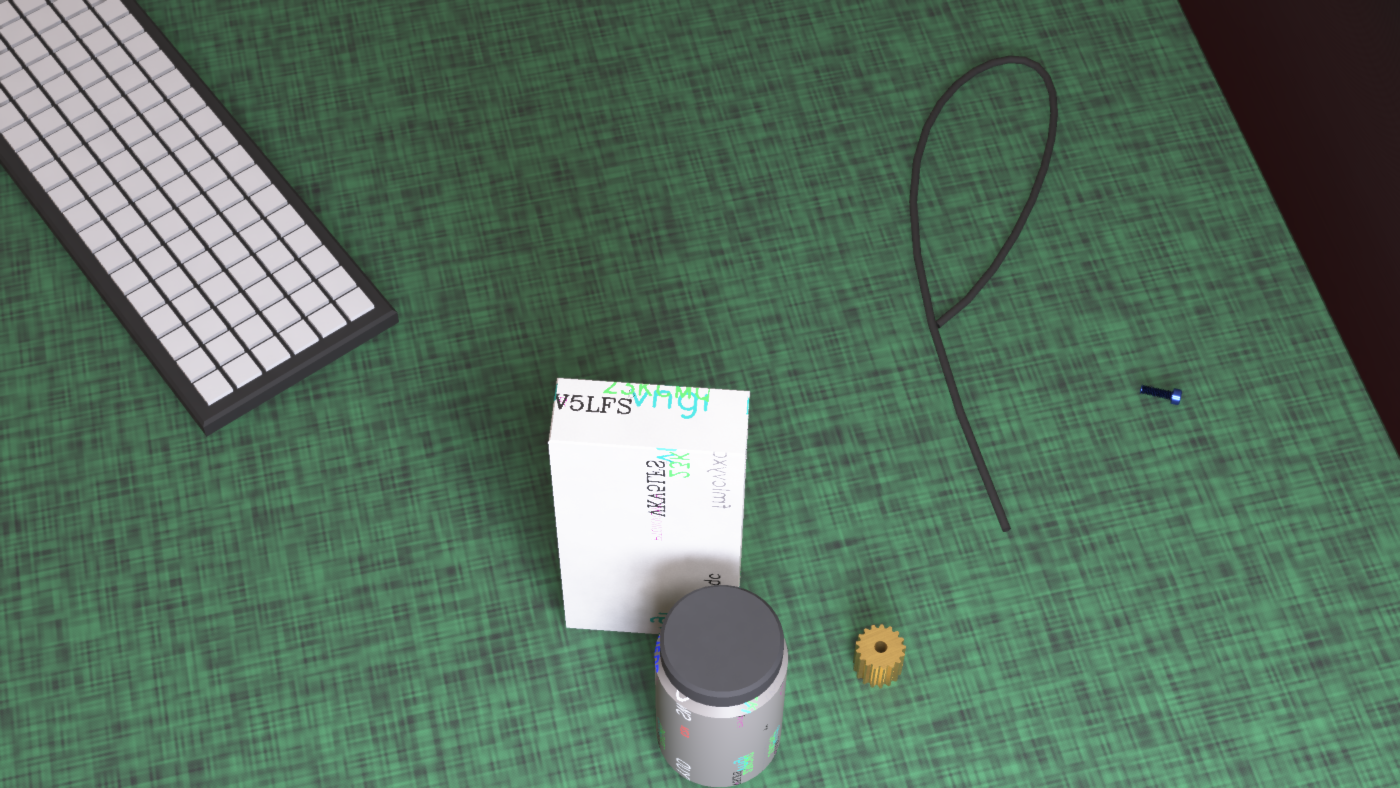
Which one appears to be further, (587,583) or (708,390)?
(587,583)

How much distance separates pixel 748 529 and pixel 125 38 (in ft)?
1.698

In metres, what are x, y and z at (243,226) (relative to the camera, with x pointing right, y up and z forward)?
(-0.271, 0.100, 1.310)

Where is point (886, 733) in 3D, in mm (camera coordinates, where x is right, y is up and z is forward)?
(98, -178, 1156)

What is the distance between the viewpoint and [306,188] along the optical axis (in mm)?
1346

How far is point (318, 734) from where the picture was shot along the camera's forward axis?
3.783ft

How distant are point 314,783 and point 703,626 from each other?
9.13 inches

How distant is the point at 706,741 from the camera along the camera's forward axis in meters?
1.085

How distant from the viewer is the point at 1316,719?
1162 millimetres

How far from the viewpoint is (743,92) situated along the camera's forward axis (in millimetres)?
1389

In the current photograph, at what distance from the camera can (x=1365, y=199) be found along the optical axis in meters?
1.432

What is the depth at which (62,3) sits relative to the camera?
4.600ft

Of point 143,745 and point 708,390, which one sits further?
point 143,745

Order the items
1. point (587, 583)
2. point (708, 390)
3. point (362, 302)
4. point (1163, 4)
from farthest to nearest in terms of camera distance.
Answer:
point (1163, 4), point (362, 302), point (587, 583), point (708, 390)

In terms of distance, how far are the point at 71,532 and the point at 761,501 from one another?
1.252 feet

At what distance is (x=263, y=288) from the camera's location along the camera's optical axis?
128.5 centimetres

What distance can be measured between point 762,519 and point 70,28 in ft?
1.818
